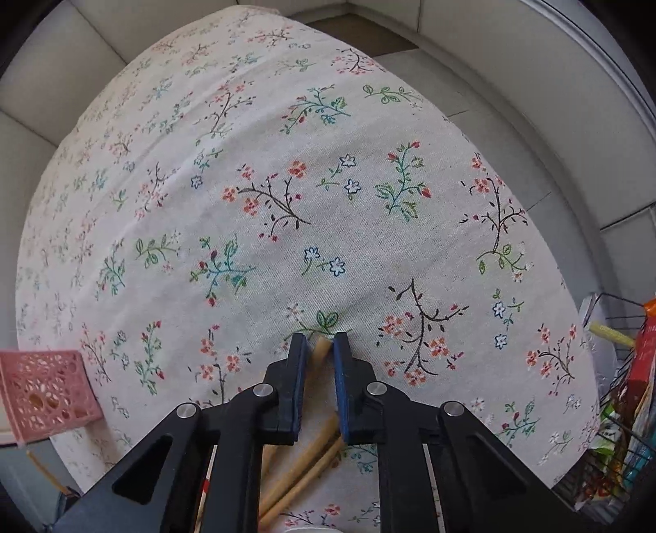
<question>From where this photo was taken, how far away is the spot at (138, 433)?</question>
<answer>5 inches</answer>
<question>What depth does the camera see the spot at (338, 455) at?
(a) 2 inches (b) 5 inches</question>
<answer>b</answer>
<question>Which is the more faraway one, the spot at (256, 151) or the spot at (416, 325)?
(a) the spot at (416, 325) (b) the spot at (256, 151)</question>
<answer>b</answer>
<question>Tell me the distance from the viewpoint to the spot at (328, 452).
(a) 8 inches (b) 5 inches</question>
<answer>b</answer>
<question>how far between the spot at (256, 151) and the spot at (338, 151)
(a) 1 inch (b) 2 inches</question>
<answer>b</answer>
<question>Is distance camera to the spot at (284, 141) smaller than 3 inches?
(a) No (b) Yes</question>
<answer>a</answer>
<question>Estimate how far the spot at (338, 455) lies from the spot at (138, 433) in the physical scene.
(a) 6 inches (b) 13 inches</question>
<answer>a</answer>
